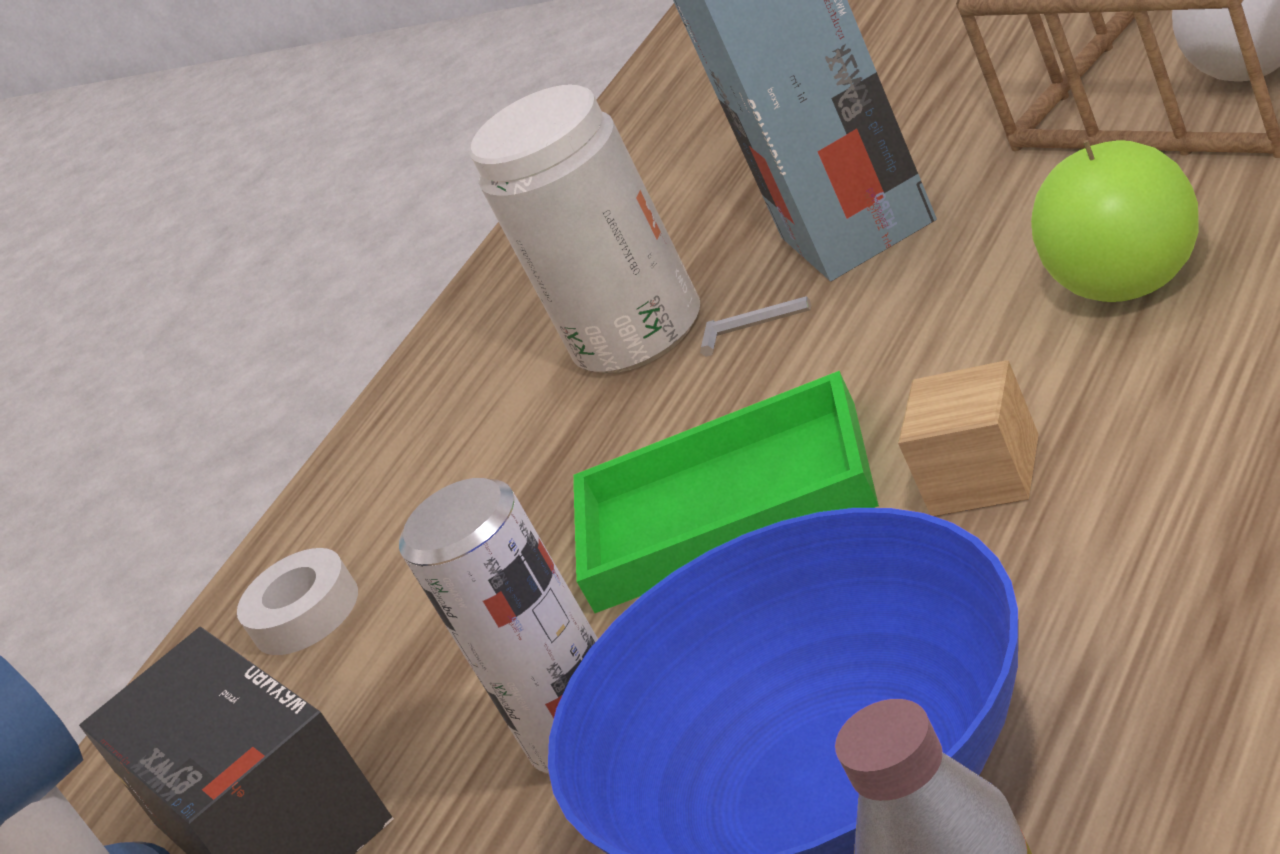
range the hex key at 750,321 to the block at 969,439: 256 mm.
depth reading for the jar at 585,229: 1157 mm.
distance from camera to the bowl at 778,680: 922 mm.
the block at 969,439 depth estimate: 957 mm.
